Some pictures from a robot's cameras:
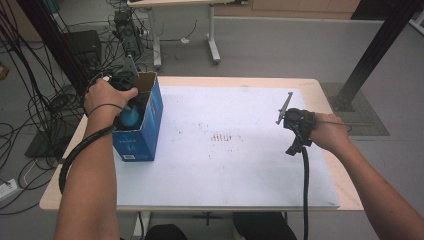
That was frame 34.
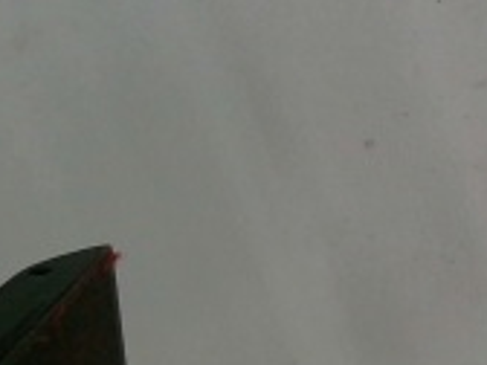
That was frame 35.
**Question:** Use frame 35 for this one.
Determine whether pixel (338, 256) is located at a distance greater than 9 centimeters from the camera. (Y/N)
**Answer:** Y

